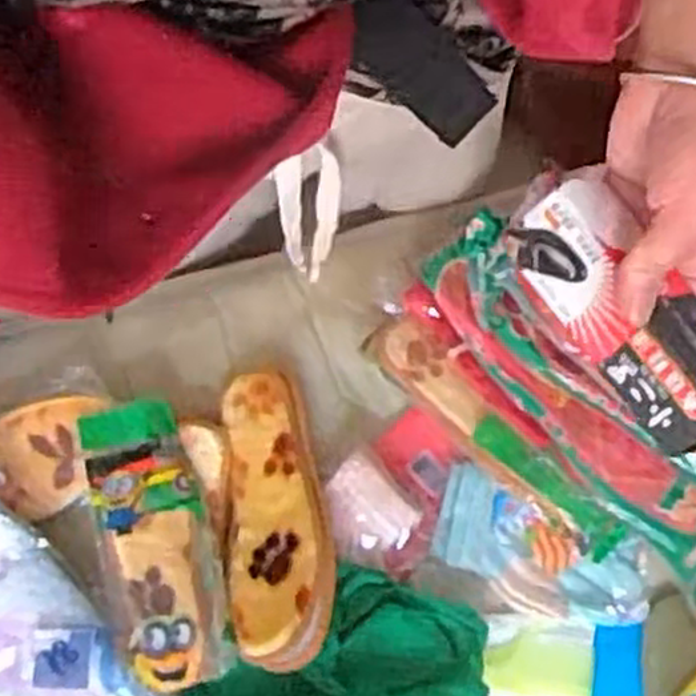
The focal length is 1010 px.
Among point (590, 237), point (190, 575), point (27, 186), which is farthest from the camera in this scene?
point (190, 575)

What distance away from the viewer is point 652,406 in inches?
17.69

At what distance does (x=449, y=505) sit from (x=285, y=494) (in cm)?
11.0

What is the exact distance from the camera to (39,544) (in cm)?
62.5

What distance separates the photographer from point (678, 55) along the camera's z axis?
41.6 cm

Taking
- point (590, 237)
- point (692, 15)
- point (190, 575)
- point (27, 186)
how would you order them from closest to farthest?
point (27, 186) → point (692, 15) → point (590, 237) → point (190, 575)

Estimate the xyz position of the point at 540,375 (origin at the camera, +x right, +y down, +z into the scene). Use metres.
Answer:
(0.124, 0.018, 0.649)

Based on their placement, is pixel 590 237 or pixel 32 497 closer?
pixel 590 237

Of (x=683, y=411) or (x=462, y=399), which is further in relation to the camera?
(x=462, y=399)

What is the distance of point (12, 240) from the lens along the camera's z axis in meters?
0.283

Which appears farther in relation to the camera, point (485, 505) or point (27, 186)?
point (485, 505)

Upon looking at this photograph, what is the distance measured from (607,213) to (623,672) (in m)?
0.335

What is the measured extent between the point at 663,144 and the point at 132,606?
16.18 inches

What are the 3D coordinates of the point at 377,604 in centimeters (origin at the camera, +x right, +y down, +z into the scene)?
(1.8, 16.1, 63.2)

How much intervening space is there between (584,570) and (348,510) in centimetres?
16.1

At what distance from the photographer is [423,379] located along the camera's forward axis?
0.675 meters

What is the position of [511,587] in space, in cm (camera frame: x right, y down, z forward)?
(10.6, 15.5, 65.1)

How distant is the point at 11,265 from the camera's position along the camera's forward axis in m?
0.283

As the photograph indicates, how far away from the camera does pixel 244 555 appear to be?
24.98 inches

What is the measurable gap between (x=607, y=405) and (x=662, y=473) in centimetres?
5.7

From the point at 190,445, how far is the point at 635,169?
34.9 centimetres

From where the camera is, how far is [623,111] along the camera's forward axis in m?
0.442

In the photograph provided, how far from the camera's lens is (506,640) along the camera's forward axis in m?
0.665
